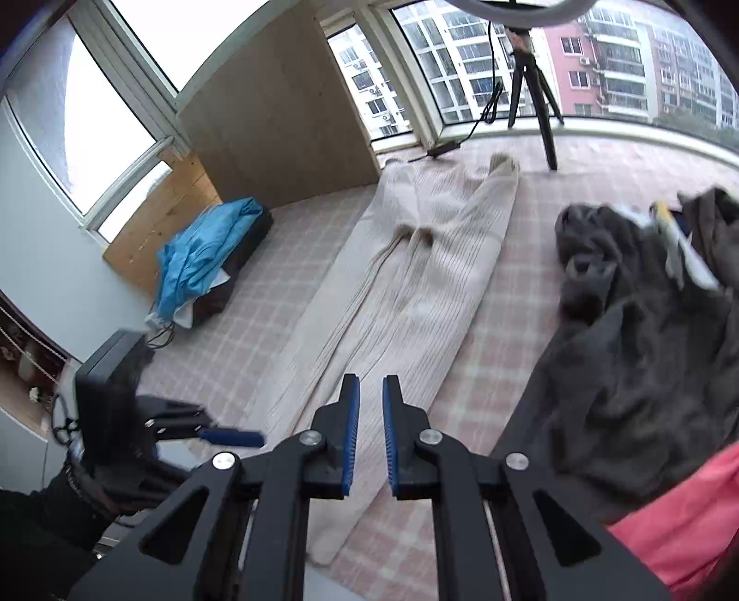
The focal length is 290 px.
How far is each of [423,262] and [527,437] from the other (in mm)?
205

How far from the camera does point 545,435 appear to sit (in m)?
0.160

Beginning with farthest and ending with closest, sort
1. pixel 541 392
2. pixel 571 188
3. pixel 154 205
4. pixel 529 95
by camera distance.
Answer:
pixel 154 205 → pixel 529 95 → pixel 571 188 → pixel 541 392

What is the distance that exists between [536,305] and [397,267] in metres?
0.155

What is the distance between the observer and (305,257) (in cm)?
43.8

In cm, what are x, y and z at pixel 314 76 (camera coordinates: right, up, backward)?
(-10.0, 39.4, -35.9)

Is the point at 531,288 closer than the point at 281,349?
Yes

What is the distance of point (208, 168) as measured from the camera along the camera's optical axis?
24.54 inches

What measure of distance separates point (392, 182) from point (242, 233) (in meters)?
0.292

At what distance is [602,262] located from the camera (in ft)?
0.603

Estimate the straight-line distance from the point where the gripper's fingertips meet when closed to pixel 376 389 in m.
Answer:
0.130

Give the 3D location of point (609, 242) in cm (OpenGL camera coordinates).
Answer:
(21.5, 5.9, -18.7)

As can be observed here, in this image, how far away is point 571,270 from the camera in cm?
20.0

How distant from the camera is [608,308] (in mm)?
159

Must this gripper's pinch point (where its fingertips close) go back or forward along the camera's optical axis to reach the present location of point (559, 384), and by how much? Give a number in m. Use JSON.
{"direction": "forward", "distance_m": 0.040}

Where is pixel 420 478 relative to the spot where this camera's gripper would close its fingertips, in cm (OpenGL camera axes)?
(1.2, -0.9, 6.4)

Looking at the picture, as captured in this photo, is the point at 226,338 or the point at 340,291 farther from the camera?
the point at 226,338

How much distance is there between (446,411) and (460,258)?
6.03 inches

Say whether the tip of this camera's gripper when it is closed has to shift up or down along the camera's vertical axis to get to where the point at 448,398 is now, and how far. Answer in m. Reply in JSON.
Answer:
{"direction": "down", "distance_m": 0.039}

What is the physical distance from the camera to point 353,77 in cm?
43.9

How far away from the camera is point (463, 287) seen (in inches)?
10.46

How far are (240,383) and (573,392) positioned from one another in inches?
14.38

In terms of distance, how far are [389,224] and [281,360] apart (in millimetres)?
212

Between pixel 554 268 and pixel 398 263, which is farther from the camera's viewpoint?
pixel 398 263

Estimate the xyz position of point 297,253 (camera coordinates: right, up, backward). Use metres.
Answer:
(-0.127, 0.091, -0.459)

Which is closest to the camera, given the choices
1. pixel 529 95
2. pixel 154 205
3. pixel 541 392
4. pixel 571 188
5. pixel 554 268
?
pixel 541 392

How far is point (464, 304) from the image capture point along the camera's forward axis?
0.845 ft
